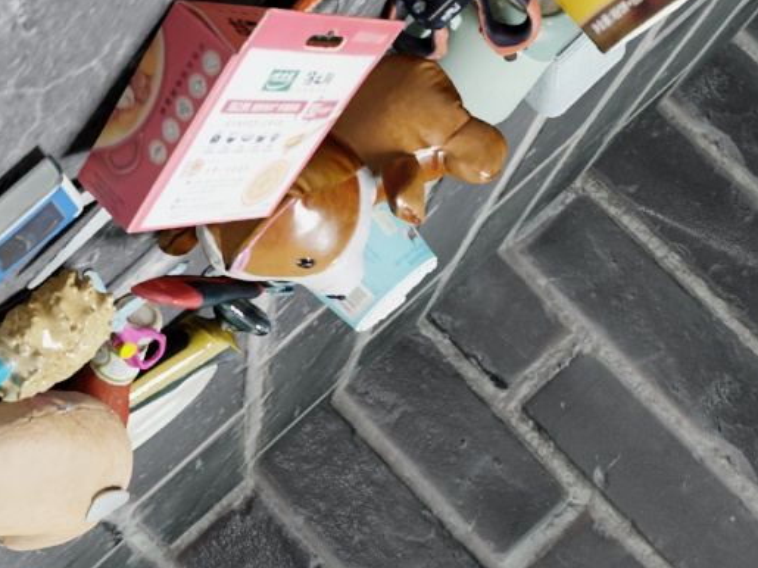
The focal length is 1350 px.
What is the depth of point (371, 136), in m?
0.767
